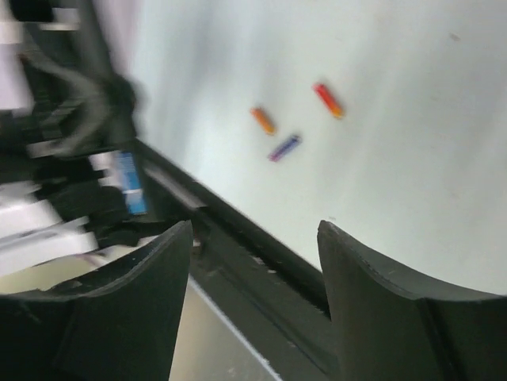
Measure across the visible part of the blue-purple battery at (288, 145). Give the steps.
Physical size ≈ 4.6 cm
Endpoints: (270, 160), (300, 136)
Size in the image = √((300 − 270)² + (160 − 136)²) = 38 px
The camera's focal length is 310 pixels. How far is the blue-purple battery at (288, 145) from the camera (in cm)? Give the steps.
Depth = focal length × physical size / size in the image = 310 × 4.6 / 38 = 37.5 cm
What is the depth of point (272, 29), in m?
0.369
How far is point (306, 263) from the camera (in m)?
0.365
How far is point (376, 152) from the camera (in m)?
0.291
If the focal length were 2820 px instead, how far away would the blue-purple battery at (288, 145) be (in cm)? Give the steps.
Depth = focal length × physical size / size in the image = 2820 × 4.6 / 38 = 341.4 cm
